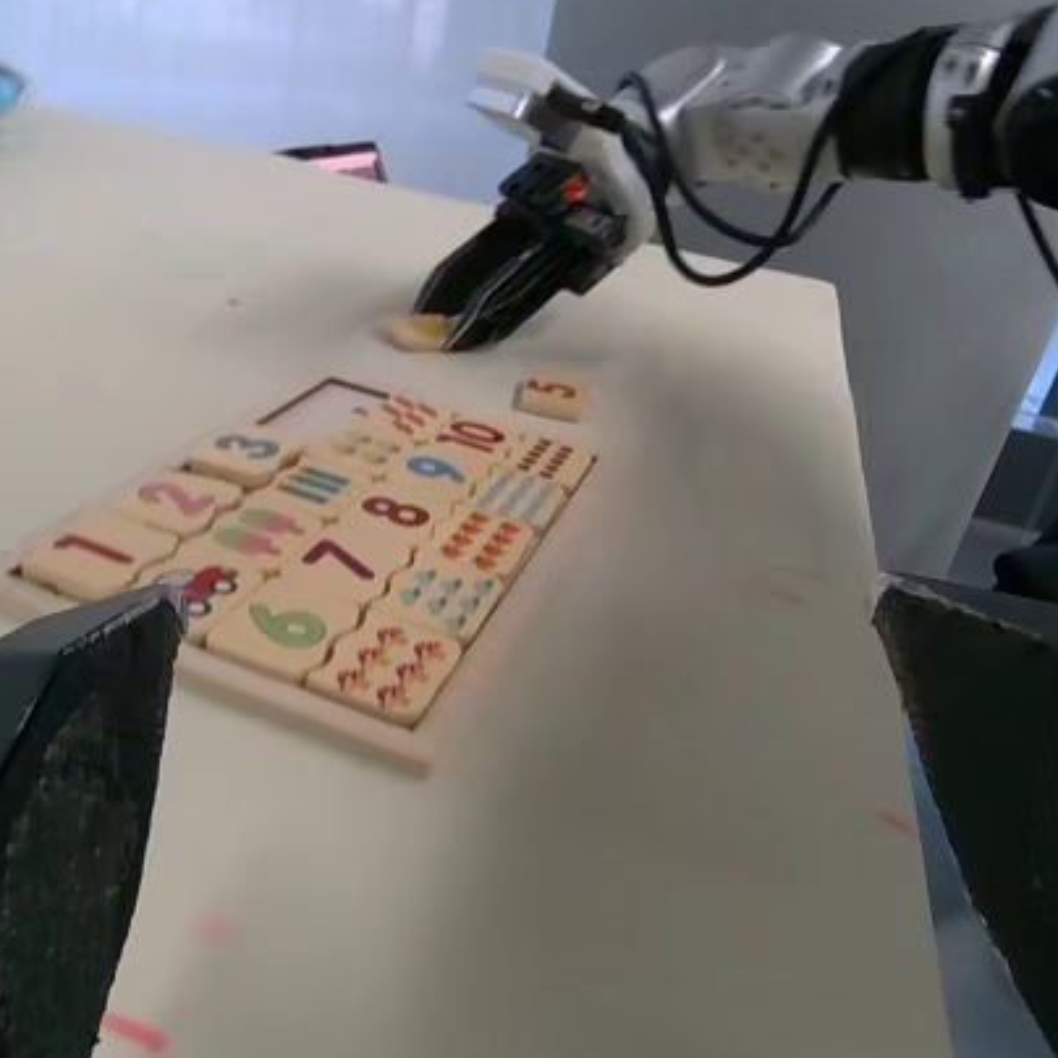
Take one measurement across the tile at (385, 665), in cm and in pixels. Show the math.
Real size ≈ 2.8 cm
Opposite edges: (335, 644), (439, 688)
Apparent size = √((439 − 335)² + (688 − 644)²) = 113 px
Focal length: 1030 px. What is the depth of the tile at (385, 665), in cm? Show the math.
Depth = focal length × real size ÷ apparent size = 1030 × 2.8 ÷ 113 = 25.5 cm
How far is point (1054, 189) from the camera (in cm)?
38.8
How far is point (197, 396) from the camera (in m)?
0.378
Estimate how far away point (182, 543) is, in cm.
28.2
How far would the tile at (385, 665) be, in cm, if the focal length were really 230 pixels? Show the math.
Depth = focal length × real size ÷ apparent size = 230 × 2.8 ÷ 113 = 5.7 cm
